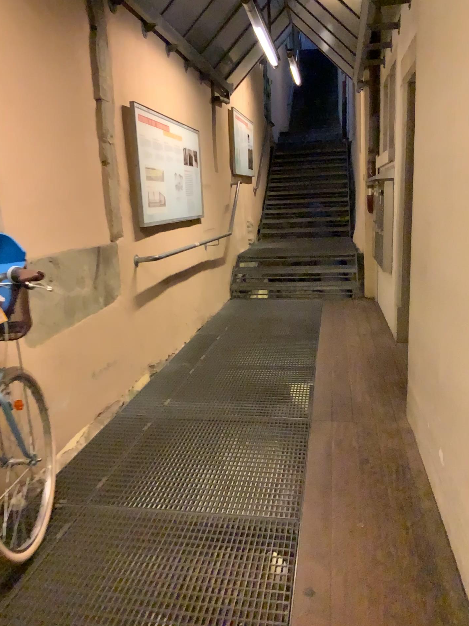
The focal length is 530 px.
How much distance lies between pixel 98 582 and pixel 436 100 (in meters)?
2.15

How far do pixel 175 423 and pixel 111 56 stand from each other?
249 centimetres

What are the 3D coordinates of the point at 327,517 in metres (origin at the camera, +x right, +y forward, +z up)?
(0.37, 2.14, -0.83)

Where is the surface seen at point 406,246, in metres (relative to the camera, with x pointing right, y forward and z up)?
(1.49, 4.55, 0.57)

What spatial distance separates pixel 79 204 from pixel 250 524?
2.11 m

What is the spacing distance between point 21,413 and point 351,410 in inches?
76.2

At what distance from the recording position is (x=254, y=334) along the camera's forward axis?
16.4 feet

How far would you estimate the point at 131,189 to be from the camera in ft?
12.7

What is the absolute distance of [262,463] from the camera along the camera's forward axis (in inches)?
104

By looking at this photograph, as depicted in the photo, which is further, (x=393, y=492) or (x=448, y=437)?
(x=393, y=492)

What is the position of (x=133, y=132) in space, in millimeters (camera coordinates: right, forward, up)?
(-745, 3859, 1328)

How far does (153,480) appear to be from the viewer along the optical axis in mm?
2507

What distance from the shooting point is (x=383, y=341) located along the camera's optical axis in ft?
15.1

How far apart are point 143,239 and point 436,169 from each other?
8.24 ft

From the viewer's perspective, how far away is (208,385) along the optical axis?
3726mm

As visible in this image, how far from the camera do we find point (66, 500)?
7.66 ft

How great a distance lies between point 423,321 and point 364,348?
2110 millimetres

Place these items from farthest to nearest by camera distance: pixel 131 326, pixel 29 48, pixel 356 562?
pixel 131 326 → pixel 29 48 → pixel 356 562

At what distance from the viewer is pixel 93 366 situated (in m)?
3.24

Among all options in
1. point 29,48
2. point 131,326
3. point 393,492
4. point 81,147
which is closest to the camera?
point 393,492

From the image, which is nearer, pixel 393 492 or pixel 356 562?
pixel 356 562

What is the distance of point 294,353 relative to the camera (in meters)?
4.36

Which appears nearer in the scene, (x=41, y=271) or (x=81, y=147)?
(x=41, y=271)
